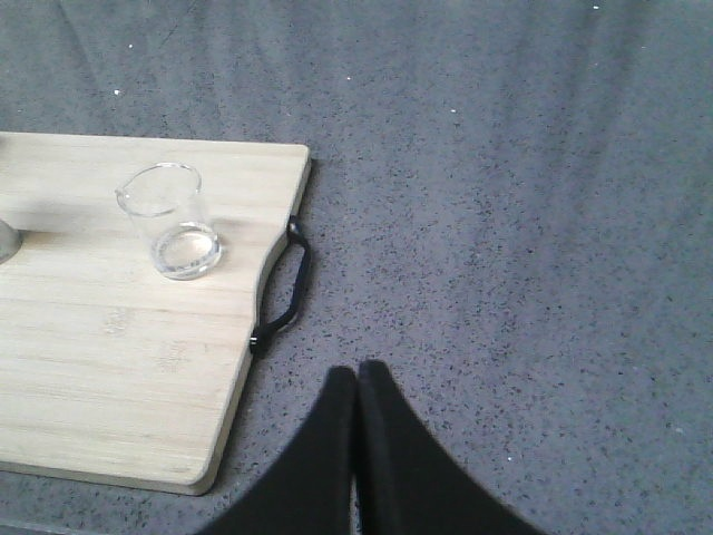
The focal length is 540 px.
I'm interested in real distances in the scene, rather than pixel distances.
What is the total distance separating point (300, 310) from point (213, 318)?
0.181 ft

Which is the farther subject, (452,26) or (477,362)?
(452,26)

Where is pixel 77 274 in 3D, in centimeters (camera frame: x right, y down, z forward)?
(-18.7, 1.3, 36.4)

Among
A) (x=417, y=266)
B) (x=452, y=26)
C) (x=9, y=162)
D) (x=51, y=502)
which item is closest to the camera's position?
(x=51, y=502)

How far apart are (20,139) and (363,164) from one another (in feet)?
0.969

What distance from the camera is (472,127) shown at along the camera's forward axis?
48.4cm

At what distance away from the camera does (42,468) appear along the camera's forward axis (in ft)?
0.906

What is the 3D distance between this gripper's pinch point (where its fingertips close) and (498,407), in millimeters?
207

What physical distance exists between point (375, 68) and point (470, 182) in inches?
7.89

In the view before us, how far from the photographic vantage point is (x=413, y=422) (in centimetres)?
8.8

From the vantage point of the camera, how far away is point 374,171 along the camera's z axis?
0.450 metres

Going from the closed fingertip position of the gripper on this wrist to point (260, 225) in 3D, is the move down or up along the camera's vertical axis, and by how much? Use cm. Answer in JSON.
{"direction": "up", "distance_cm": 5.3}

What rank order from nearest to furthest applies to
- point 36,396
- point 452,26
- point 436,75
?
point 36,396
point 436,75
point 452,26

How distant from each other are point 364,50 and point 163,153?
0.837 feet

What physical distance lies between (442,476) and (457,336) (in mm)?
267

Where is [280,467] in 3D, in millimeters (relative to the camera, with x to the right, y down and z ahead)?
(-11, 29, 76)

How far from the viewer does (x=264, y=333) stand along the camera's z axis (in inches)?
12.92

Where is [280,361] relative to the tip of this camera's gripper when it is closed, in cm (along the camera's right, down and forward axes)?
(-4.9, 3.2, 21.3)

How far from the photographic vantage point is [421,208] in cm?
41.5

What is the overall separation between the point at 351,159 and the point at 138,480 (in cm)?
28.9

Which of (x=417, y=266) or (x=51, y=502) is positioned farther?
(x=417, y=266)

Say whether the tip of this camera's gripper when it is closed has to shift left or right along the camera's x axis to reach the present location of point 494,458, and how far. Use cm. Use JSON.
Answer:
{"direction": "right", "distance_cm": 6.8}

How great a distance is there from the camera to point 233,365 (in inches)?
12.13

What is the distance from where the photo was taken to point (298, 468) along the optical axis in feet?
0.249

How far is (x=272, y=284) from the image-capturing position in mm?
373

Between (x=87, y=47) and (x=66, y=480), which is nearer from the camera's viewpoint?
(x=66, y=480)

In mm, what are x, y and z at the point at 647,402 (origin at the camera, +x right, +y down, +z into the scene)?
(156, 80, 300)
